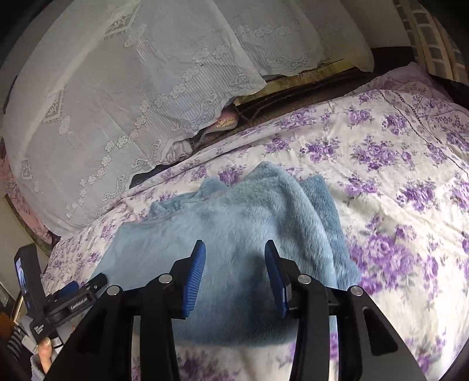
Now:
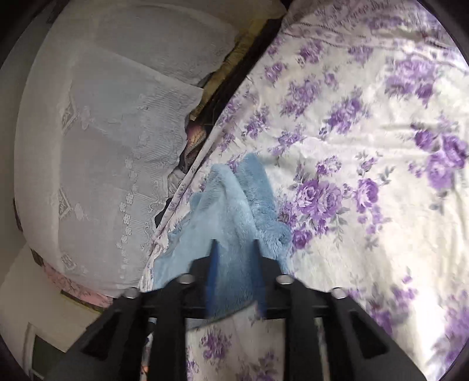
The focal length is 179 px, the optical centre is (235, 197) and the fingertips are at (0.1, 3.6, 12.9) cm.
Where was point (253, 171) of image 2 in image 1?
[326, 197]
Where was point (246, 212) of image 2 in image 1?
[325, 238]
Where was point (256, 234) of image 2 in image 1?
[335, 269]
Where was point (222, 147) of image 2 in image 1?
[268, 149]
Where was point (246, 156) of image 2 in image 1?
[315, 176]
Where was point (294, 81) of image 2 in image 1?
[372, 136]
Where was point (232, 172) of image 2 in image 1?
[298, 185]
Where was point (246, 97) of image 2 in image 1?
[323, 120]
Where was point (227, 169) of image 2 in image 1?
[292, 178]
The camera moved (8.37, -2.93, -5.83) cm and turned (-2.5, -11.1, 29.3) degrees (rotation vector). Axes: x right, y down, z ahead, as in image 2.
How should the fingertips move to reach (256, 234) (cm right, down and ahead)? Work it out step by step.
In image 1: (335, 269)
Lens distortion: too large to triangulate
Depth by eye ~ 14.6 cm
Right of the camera = (x - centre x) * depth / focal length = (256 - 235) * 14.6 / 179 = 1.7 cm
Down from the camera = (y - centre y) * depth / focal length = (234 - 197) * 14.6 / 179 = 3.0 cm
From the fingertips = (right, down, depth) - fingertips = (1.7, 3.0, 14.6) - (0.1, 3.6, 12.9) = (1.6, -0.6, 1.7) cm
Between the fingers? no
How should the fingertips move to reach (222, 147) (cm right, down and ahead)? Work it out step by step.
In image 1: (268, 149)
Lens distortion: small
Corrected for the turn = (268, 149) rotated by (2.5, 11.1, -29.3) degrees = (273, 119)
Shift in x = 273 - 222 = 51 px
Pixels from centre = 273 - 235 = 38 px
Depth = (focal length * move right - pixels from centre * move ahead) / shift = (179 * 8.37 - 38 * (-5.83)) / 51 = (1498.23 - (-221.54)) / 51 = 1719.77 / 51 = 33.7 cm
Right of the camera ~ -2.5 cm
Down from the camera ~ -9.7 cm
From the fingertips = (right, down, depth) - fingertips = (-2.5, -9.7, 33.7) - (0.1, 3.6, 12.9) = (-2.6, -13.3, 20.8) cm
Between the fingers? no
